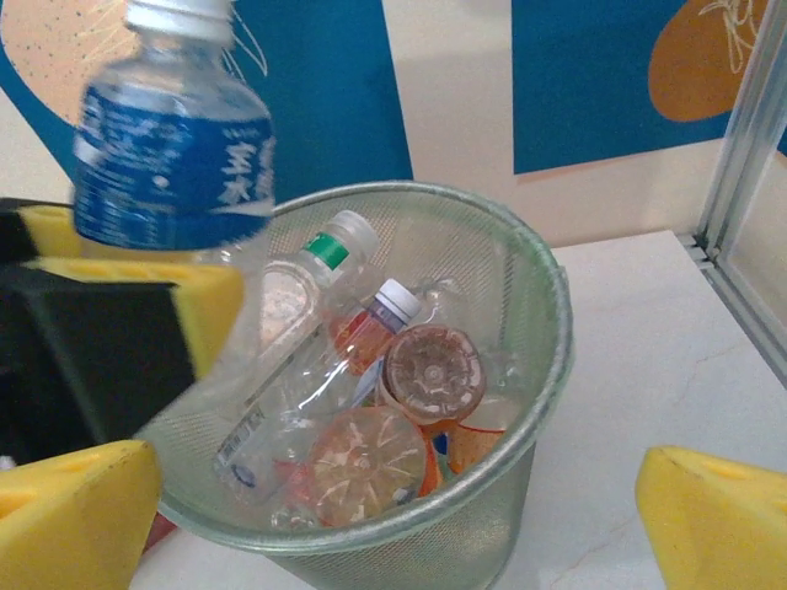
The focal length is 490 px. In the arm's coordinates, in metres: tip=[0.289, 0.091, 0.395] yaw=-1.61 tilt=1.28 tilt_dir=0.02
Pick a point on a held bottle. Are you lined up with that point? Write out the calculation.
Held bottle: at (172, 141)
Where the gripper would land if lowered vertically: below the image
Error right in the image ≈ -0.065 m
Error up in the image ≈ 0.095 m
Image right, in the arm's axes = (cos(yaw), sin(yaw)) = (cos(-1.61), sin(-1.61)) = (-0.039, -0.999)
Image up, in the arm's axes = (-sin(yaw), cos(yaw)) = (0.999, -0.039)
Move = error right · image right + error up · image up = -0.065 · (-0.039, -0.999) + 0.095 · (0.999, -0.039) = (0.097, 0.061) m
Target = tip + move = (0.289, 0.091) + (0.097, 0.061) = (0.386, 0.152) m
Distance to move = √(0.097² + 0.061²) = 0.115 m
Lined up (within 0.02 m)? 0.115 ≥ 0.02, so no
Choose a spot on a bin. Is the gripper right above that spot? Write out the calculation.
Bin: at (556, 326)
Where the gripper would land if lowered vertically: below the image
Error right in the image ≈ 0.062 m
Error up in the image ≈ 0.121 m
Image right, in the arm's axes = (cos(yaw), sin(yaw)) = (cos(-1.61), sin(-1.61)) = (-0.039, -0.999)
Image up, in the arm's axes = (-sin(yaw), cos(yaw)) = (0.999, -0.039)
Move = error right · image right + error up · image up = 0.062 · (-0.039, -0.999) + 0.121 · (0.999, -0.039) = (0.118, -0.067) m
Target = tip + move = (0.289, 0.091) + (0.118, -0.067) = (0.407, 0.024) m
Distance to move = √(0.118² + (-0.067)²) = 0.136 m
Lined up (within 0.02 m)? 0.136 ≥ 0.02, so no
